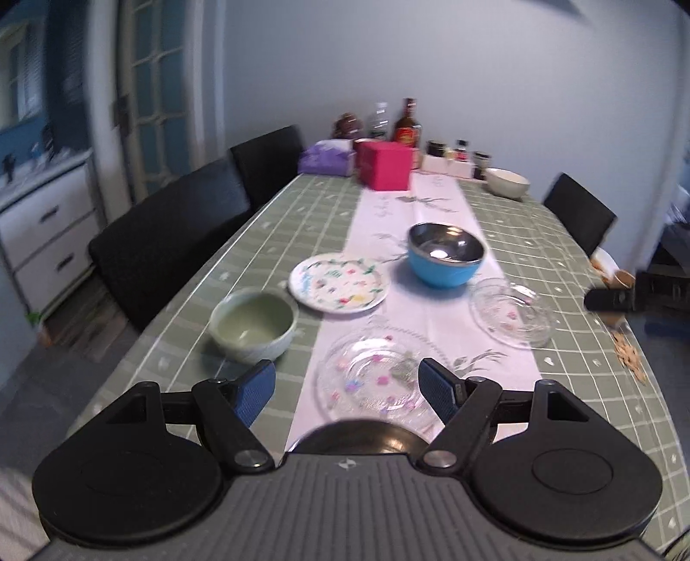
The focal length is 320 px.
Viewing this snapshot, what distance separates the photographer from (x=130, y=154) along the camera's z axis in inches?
59.15

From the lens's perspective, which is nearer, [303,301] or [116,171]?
[303,301]

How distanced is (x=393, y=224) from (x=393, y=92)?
25.94 inches

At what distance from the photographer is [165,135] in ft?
4.533

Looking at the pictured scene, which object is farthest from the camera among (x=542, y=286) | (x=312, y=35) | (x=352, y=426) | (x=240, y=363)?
(x=312, y=35)

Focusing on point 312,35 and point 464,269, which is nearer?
point 464,269

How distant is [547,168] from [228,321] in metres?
1.266

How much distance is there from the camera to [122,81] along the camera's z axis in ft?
4.005

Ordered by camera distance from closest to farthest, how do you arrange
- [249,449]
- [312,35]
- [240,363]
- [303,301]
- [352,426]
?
[249,449], [352,426], [240,363], [303,301], [312,35]

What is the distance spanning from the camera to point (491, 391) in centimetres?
9.0

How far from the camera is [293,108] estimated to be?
1.094 meters

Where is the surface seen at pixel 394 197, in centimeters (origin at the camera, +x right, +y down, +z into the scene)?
(12.7, -23.6, 81.3)

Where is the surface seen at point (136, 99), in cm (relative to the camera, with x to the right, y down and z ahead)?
(-117.4, -105.7, 129.0)

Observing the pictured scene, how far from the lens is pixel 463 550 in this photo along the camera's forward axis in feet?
0.114

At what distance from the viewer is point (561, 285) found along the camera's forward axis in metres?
0.532

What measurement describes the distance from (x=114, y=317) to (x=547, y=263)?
6.030 ft

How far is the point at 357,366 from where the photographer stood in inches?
14.33

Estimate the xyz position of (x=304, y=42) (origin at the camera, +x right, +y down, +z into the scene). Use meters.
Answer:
(-0.155, -0.912, 0.931)

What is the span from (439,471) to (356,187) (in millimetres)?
853

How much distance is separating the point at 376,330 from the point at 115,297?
34.8 cm

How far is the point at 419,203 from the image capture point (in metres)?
0.790

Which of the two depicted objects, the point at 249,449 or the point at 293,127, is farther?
the point at 293,127

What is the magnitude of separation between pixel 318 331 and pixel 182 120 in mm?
1495
